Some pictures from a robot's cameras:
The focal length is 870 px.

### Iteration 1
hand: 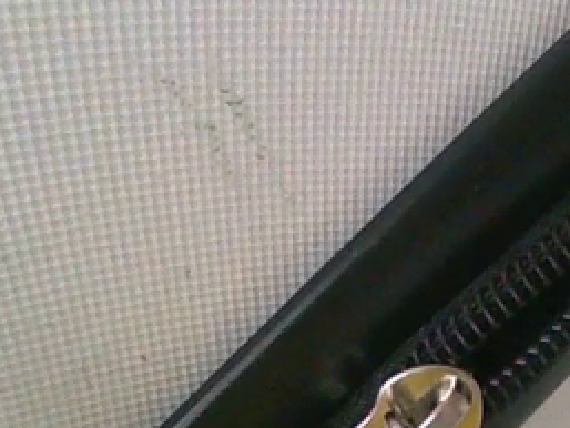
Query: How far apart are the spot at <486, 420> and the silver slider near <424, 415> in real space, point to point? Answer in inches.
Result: 0.3
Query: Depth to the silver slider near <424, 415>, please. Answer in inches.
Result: 3.4

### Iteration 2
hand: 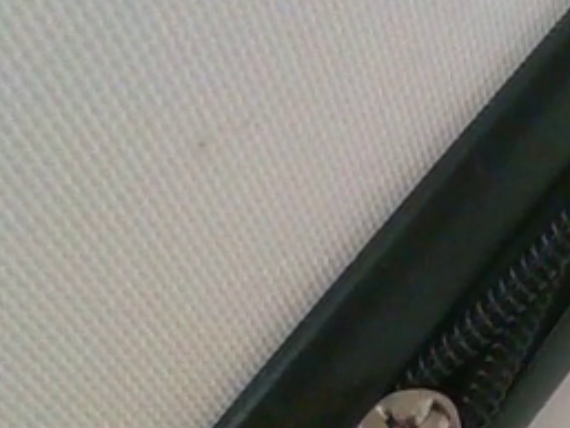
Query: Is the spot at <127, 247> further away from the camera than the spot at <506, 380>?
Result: No.

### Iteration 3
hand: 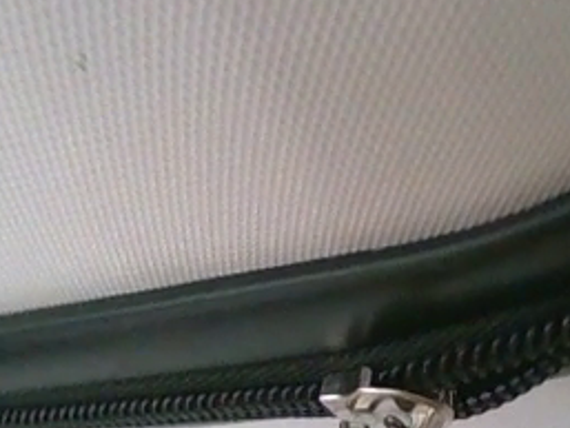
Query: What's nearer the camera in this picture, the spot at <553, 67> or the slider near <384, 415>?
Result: spot at <553, 67>
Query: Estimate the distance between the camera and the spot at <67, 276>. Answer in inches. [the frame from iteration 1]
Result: 3.3
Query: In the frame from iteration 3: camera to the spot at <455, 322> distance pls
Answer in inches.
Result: 3.4
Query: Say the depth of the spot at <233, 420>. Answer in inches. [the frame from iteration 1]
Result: 3.5
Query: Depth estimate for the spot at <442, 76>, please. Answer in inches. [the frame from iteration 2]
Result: 3.9
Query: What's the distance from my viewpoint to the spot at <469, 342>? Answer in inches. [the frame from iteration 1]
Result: 3.5
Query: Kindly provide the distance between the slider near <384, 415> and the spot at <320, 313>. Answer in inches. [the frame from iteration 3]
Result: 0.5
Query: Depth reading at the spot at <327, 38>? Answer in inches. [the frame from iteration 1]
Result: 3.4
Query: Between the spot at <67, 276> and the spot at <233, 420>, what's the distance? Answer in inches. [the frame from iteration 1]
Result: 0.9
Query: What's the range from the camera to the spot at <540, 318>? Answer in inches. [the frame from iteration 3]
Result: 3.3
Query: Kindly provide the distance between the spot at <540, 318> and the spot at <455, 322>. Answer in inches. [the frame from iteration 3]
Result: 0.3
